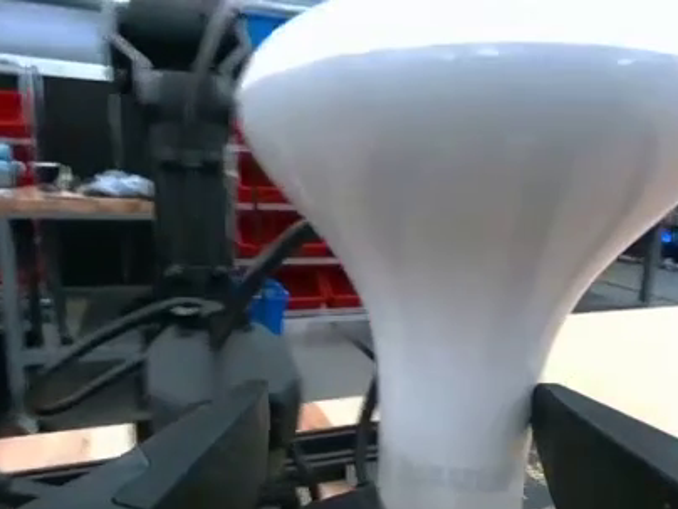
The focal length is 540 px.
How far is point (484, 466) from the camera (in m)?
0.112
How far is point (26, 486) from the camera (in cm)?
44.5
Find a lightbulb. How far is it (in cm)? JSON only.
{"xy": [480, 133], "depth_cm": 7.7}
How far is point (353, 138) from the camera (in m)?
0.083
